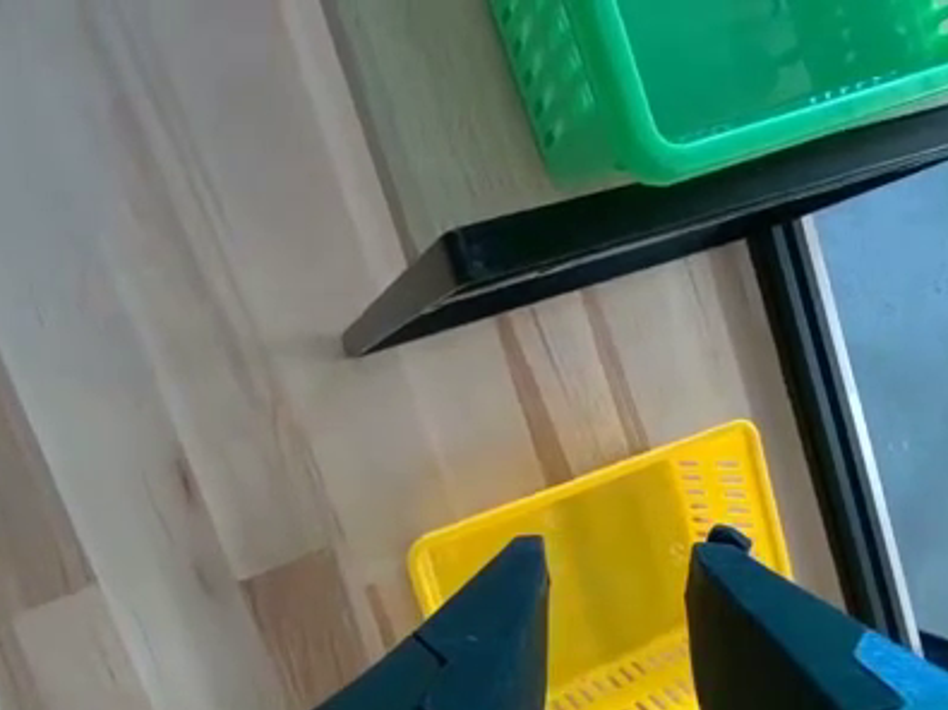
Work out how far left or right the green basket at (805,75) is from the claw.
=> right by 6.9 cm
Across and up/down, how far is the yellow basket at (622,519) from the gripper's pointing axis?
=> right by 2.3 cm and down by 11.1 cm
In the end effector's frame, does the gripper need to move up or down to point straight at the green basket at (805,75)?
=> up
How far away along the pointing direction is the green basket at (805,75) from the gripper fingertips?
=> ~17.3 cm
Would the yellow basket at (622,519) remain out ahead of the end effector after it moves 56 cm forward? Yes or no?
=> no
